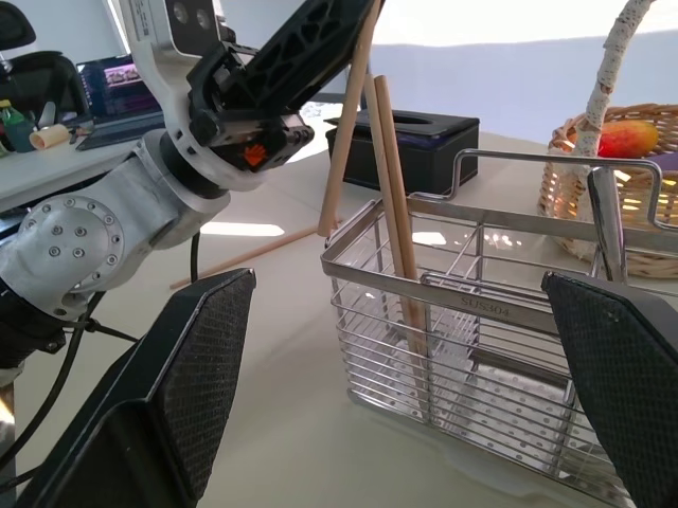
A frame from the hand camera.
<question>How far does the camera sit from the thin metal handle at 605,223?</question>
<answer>~19.6 centimetres</answer>
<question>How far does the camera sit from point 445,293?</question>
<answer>~19.5 centimetres</answer>
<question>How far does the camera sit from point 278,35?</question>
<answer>~16.7 centimetres</answer>
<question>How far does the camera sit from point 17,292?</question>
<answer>~22.0 centimetres</answer>
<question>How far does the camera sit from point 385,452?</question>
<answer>~28.3 centimetres</answer>
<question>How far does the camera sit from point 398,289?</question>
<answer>~21.2 centimetres</answer>
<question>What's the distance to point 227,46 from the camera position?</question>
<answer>~17.8 centimetres</answer>
